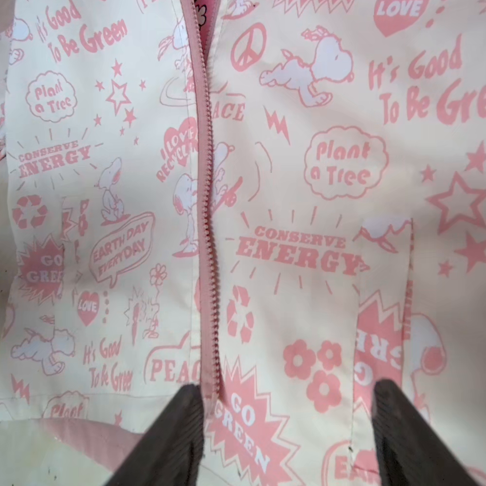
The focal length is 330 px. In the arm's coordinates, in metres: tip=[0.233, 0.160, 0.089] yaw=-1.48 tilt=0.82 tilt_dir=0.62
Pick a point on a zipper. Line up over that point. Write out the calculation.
Zipper: pixel (210, 370)
Spot straight below the gripper: (355, 370)
Error right in the image: about -0.086 m
Error up in the image: about -0.007 m
Image right, in the arm's axes = (cos(yaw), sin(yaw)) = (cos(-1.48), sin(-1.48)) = (0.091, -0.996)
Image up, in the arm's axes = (-sin(yaw), cos(yaw)) = (0.996, 0.091)
Move = error right * image right + error up * image up = -0.086 * (0.091, -0.996) + (-0.007) * (0.996, 0.091) = (-0.015, 0.085) m
Goal = tip + move = (0.233, 0.160) + (-0.015, 0.085) = (0.218, 0.245) m
Length of the move = sqrt((-0.015)^2 + 0.085^2) = 0.086 m
Lined up before moving (within 0.02 m)? 0.086 >= 0.02, so no
